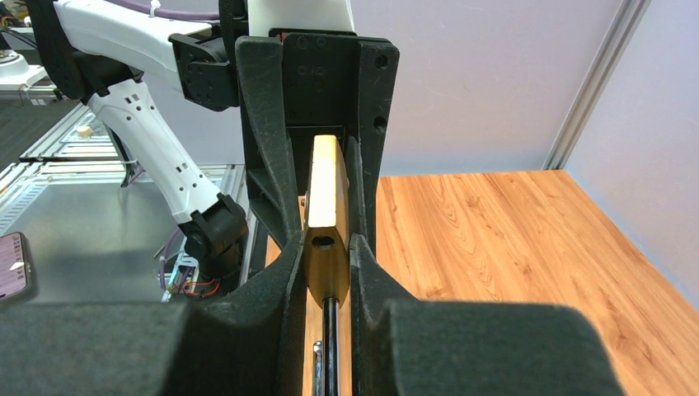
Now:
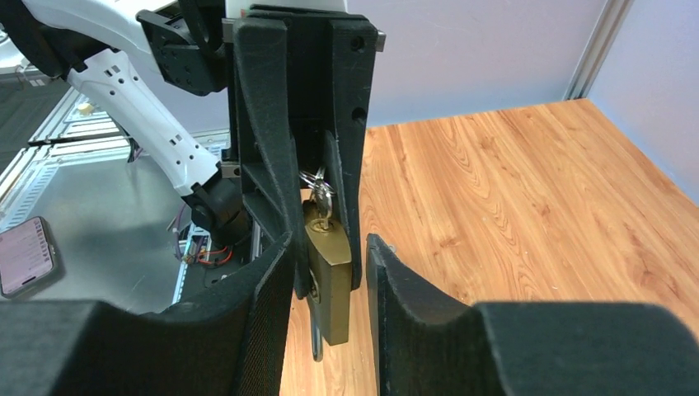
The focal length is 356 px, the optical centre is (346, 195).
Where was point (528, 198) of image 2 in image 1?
[511, 257]
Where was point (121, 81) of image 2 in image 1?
[139, 108]
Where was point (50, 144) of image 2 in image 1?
[42, 162]
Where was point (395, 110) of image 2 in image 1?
[388, 164]
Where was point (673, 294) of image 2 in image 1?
[646, 360]
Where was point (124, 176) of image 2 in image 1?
[115, 200]
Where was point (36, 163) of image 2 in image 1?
[24, 179]
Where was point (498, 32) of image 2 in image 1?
[487, 103]
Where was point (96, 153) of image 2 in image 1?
[89, 174]
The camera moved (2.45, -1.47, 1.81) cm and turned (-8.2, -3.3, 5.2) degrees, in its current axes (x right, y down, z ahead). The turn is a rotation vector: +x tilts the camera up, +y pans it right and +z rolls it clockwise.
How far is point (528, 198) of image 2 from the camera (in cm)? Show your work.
Same point in image 1: (511, 257)
Lens distortion: small
Without the rotation = (511, 257) rotated by (8.2, 3.3, -5.2) degrees = (537, 190)
Shift in x = 537 − 528 = 9 px, too small to triangulate
Depth by eye ≈ 62.1 cm
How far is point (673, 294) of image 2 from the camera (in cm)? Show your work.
Same point in image 1: (646, 360)
Lens distortion: small
Without the rotation = (646, 360) rotated by (8.2, 3.3, -5.2) degrees = (678, 280)
Shift in y = 280 − 294 = -14 px
Pixels from centre = 280 − 195 = 85 px
Depth = (focal length × move down − pixels from centre × move ahead) / shift = (356 × (-1.47) − 85 × 1.81) / (-14) = (-523.32 − 153.85) / (-14) = -677.17 / (-14) = 48.4 cm
